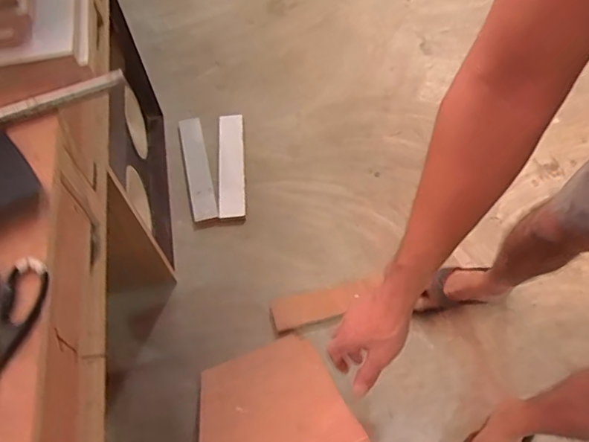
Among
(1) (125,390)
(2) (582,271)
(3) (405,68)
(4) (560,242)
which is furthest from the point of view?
(3) (405,68)

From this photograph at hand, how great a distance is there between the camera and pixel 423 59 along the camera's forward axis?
61.22 inches

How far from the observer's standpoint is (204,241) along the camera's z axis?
4.036 feet

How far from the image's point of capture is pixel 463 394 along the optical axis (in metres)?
1.032

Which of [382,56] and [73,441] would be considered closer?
[73,441]

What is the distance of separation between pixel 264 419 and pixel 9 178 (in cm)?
49.3

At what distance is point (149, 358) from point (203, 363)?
120 mm

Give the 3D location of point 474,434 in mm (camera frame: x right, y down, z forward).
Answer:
(371, 440, 980)

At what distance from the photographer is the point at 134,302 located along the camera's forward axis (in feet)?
3.722

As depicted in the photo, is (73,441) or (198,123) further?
(198,123)

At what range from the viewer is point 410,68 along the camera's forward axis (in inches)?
60.36

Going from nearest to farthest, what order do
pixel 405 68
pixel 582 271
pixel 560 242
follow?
pixel 560 242 → pixel 582 271 → pixel 405 68

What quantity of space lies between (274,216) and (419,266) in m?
0.833

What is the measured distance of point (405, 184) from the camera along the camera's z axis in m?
1.288

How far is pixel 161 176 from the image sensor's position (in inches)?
51.08

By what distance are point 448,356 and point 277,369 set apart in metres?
0.416

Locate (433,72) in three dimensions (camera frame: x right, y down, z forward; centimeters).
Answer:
(44.0, -47.0, 151.0)

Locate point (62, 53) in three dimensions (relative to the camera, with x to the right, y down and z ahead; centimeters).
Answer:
(-29.6, -21.3, 60.9)

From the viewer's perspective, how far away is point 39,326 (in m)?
0.464

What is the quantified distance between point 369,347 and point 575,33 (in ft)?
1.170

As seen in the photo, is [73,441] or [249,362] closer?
[73,441]

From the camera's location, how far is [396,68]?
1.539 m

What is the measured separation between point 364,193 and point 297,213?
19.1 centimetres
